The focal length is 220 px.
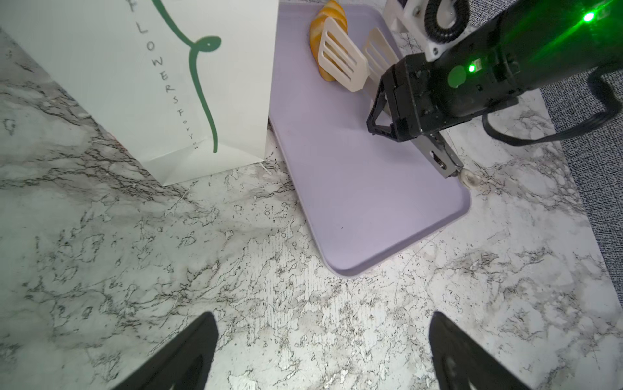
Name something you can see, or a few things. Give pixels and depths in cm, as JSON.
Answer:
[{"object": "white paper bag", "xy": [135, 85], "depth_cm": 12.4}, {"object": "tray", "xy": [370, 202], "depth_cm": 29.9}]

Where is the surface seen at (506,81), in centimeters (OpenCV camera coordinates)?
(12.9, -7.8, 15.3)

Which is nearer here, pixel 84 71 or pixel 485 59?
pixel 84 71

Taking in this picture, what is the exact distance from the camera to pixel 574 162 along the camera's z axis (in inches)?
19.46

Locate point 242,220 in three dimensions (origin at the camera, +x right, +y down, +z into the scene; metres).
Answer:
(-0.088, 0.022, 0.245)

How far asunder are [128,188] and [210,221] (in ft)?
0.272

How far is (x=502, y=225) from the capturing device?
371mm

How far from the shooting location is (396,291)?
0.280 m

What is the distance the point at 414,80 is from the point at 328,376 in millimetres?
286

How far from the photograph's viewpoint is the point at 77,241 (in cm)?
19.7

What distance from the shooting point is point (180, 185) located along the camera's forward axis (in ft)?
0.768

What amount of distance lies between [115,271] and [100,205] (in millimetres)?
61

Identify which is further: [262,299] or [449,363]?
[262,299]

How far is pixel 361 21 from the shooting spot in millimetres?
386

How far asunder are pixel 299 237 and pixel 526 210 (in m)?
0.429

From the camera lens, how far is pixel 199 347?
81mm

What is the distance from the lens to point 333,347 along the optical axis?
239 millimetres

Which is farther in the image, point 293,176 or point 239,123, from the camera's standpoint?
point 293,176
